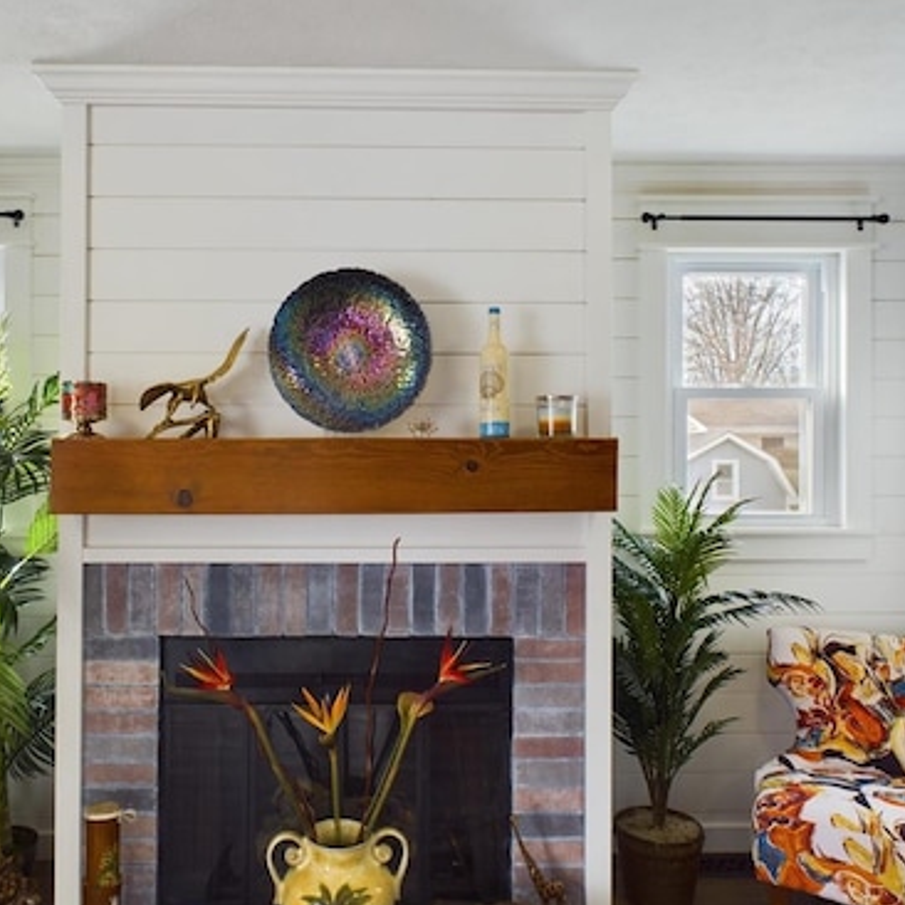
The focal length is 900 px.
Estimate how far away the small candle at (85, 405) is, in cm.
225.0
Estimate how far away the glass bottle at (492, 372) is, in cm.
229.9
